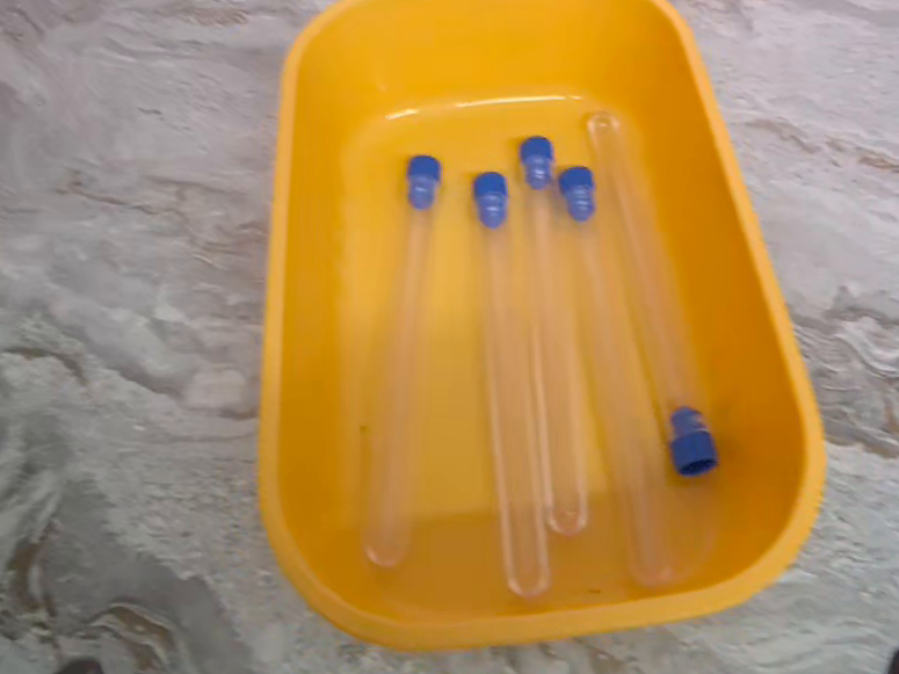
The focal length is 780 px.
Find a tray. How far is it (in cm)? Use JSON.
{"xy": [480, 46], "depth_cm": 36.0}
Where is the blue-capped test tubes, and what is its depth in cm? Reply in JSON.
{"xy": [509, 395], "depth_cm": 30.3}
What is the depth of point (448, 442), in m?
0.295
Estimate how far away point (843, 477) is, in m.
0.287
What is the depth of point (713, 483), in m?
0.276
